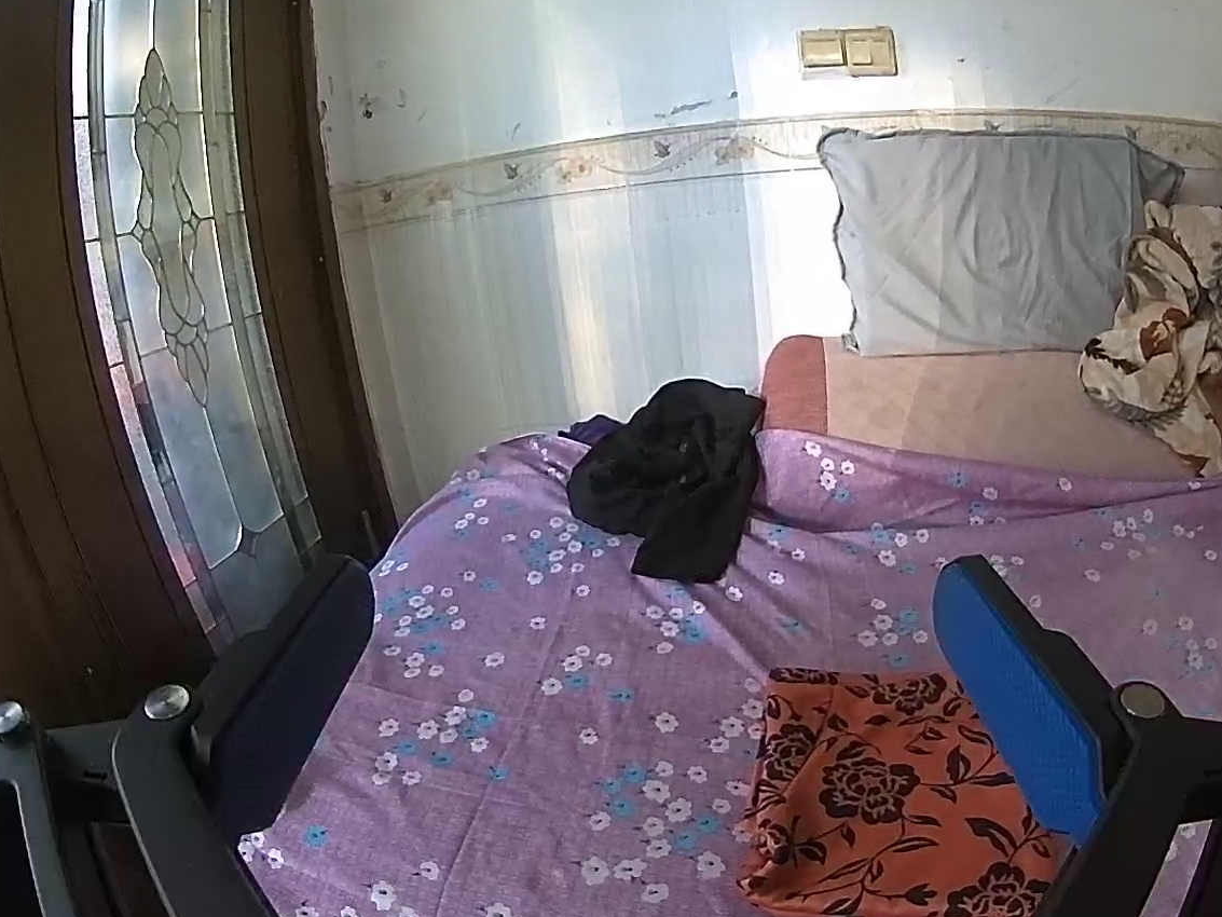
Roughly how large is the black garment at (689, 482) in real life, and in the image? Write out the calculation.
Actual size ≈ 26.1 cm
Edges: (584, 456), (753, 498)
Size in pixels = sqrt((753 - 584)^2 + (498 - 456)^2) = 174 px
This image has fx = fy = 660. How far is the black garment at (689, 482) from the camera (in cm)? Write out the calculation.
Depth = focal length * actual size / size in pixels = 660 * 26.1 / 174 = 99.0 cm
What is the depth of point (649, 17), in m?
1.09
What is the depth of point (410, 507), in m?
1.48
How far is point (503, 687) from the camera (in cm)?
64.1
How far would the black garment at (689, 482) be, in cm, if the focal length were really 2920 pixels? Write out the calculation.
Depth = focal length * actual size / size in pixels = 2920 * 26.1 / 174 = 438.0 cm
